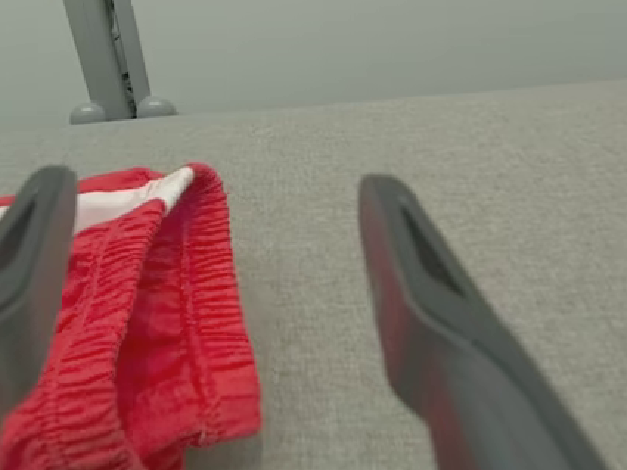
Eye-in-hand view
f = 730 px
Prompt: What's the depth to point (610,208)? No need to be exact.
Response: Looks like 0.30 m.

Prompt: Verify: point (317,89) has smaller depth from the camera than point (474,469). Write 1 for yes and 0 for no.
Response: 0

Prompt: What is the distance between the camera and point (148,71)? No need to be exact.
Response: Maybe 0.68 m.

Prompt: Under 0.8 m from the camera, point (6,151)? Write 1 for yes and 0 for no.
Response: 1

Prompt: distance point (148,71) and point (310,237)
No need to be exact.
Response: They're about 0.45 m apart.

Prompt: Quick one: depth of point (310,237)? No need to be exact.
Response: Close to 0.29 m.

Prompt: What's the depth of point (230,134) in this frame? No need to be exact.
Response: About 0.38 m.

Prompt: Not the pixel distance, the real one: how far is point (317,89) from point (474,469)? No need to be exact.
Response: Roughly 0.64 m in a straight line.

